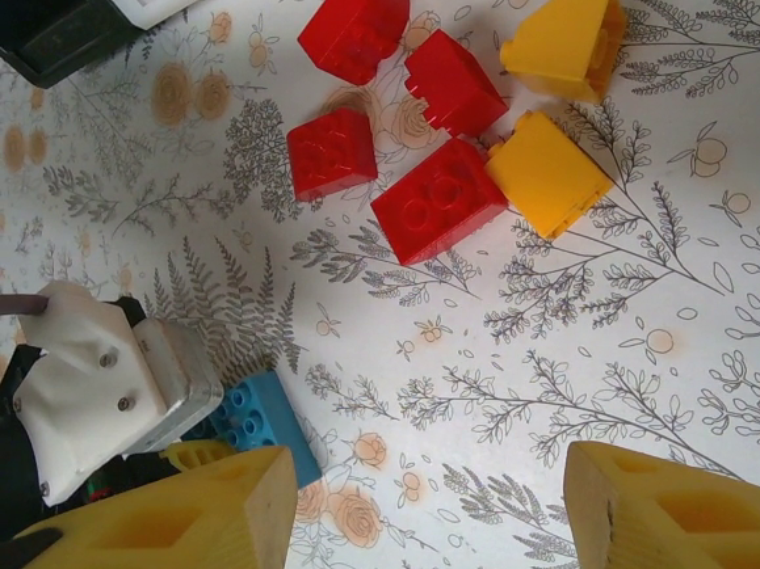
1. From the camera's view, which side of the blue brick near x=255, y=416 faces away from the yellow lego near x=561, y=53, right or left, so a sideways reach there won't hit the yellow lego near x=561, y=53?
left
2. Judging by the camera image, is 'the gripper is not to the right of the blue brick near x=255, y=416' false or true?
false
3. With the camera turning rightward, would whatever is at the centre of the current view leave the shot earlier or later than the yellow lego near x=561, y=53?
earlier
